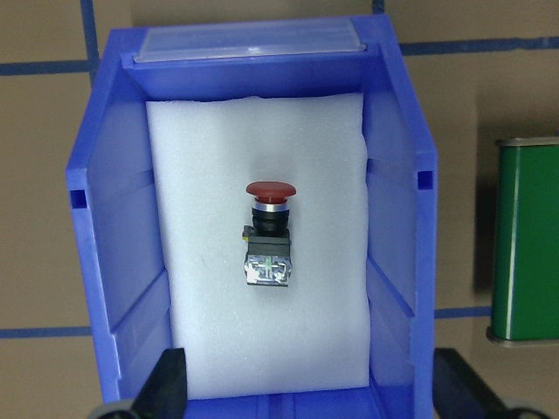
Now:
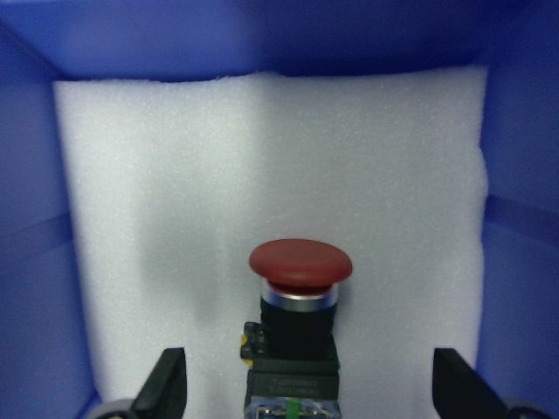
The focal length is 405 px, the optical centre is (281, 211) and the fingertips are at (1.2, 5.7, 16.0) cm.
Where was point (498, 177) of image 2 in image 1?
[372, 149]
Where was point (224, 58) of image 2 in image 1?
[231, 90]
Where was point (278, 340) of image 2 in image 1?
[261, 227]
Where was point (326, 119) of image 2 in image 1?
[283, 120]
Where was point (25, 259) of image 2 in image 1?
[129, 192]
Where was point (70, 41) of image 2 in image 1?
[155, 81]
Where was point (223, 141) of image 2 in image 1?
[231, 131]
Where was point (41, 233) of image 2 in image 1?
[137, 179]
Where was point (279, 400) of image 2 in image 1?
[261, 257]
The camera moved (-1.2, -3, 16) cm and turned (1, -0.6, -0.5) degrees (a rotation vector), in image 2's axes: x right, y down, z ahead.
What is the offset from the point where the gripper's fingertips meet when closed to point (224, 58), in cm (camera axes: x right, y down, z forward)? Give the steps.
Match in image 1: (231, 90)
Lens distortion: small
With the camera's turn undone = (231, 90) rotated by (-1, 0.6, 0.5) degrees = (237, 97)
Disparity in y = 97 − 58 = 39 px
Pixels from centre = 97 − 211 = -114 px
Depth = (focal length × move down − pixels from centre × move ahead) / disparity = (405 × (-3) − (-114) × 16) / 39 = (-1215 − (-1824)) / 39 = 609 / 39 = 15.6 cm
Right of the camera = (x − centre x) × depth / focal length = (224 − 281) × 15.6 / 405 = -2.2 cm
Down from the camera = (y − centre y) × depth / focal length = (58 − 211) × 15.6 / 405 = -5.9 cm
Offset = (right, down, depth) − fingertips = (-2.2, -5.9, 15.6) − (1.2, 5.7, 16.0) = (-3.4, -11.6, -0.4) cm
Is that point where the fingertips would close? no
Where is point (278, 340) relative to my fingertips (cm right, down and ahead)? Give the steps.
Match in image 1: (261, 227)
Lens distortion: small
With the camera's turn undone = (261, 227) rotated by (-1, 0.6, 0.5) degrees = (265, 234)
Disparity in y = 234 − 340 = -106 px
Pixels from centre = 234 − 211 = 23 px
Depth = (focal length × move down − pixels from centre × move ahead) / disparity = (405 × (-3) − 23 × 16) / (-106) = (-1215 − 368) / (-106) = -1583 / (-106) = 14.9 cm
Right of the camera = (x − centre x) × depth / focal length = (278 − 281) × 14.9 / 405 = -0.1 cm
Down from the camera = (y − centre y) × depth / focal length = (340 − 211) × 14.9 / 405 = 4.7 cm
Offset = (right, down, depth) − fingertips = (-0.1, 4.7, 14.9) − (1.2, 5.7, 16.0) = (-1.3, -1.0, -1.1) cm
Is that point where the fingertips would close? maybe
